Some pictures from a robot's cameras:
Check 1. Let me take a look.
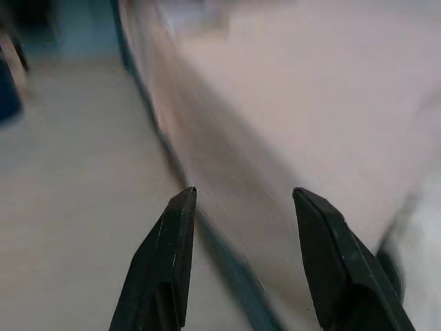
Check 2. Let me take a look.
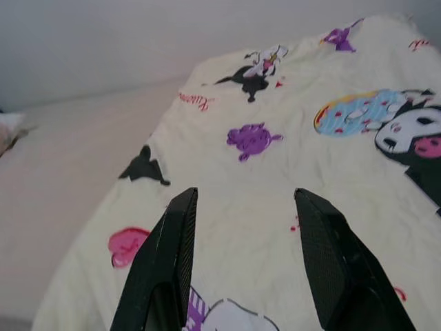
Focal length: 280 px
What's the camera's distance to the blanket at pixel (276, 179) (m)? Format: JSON {"value_m": 0.457}
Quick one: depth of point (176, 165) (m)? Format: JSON {"value_m": 0.556}
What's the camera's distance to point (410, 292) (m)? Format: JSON {"value_m": 0.281}
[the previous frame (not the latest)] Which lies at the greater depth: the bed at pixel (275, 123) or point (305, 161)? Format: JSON {"value": "bed at pixel (275, 123)"}
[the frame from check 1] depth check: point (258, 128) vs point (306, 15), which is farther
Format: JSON {"value": "point (306, 15)"}
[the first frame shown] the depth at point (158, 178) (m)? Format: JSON {"value_m": 0.822}
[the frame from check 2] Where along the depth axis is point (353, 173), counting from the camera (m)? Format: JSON {"value_m": 0.414}
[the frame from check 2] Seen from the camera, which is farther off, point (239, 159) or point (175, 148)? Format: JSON {"value": "point (175, 148)"}
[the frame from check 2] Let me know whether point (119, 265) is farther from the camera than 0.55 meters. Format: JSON {"value": false}
